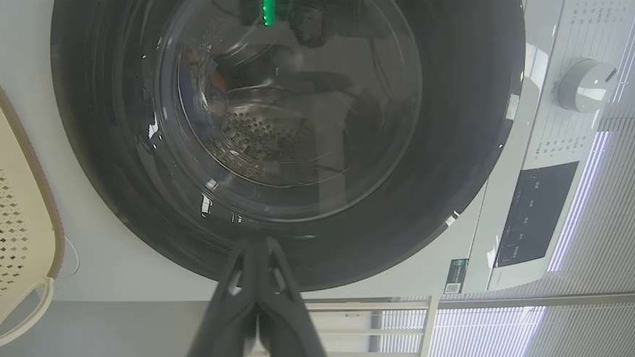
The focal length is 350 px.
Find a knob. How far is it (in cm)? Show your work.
Position in the image: (591, 78)
Edges: (579, 111), (596, 61)
Apparent size = sqrt((596 - 579)^2 + (111 - 61)^2) = 53 px
Actual size ≈ 5.4 cm
Distance from the camera = focal length * actual size / apparent size = 350 * 5.4 / 53 = 35.7 cm
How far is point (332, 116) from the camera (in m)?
0.422
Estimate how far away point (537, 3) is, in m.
0.340
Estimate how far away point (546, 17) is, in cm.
34.6
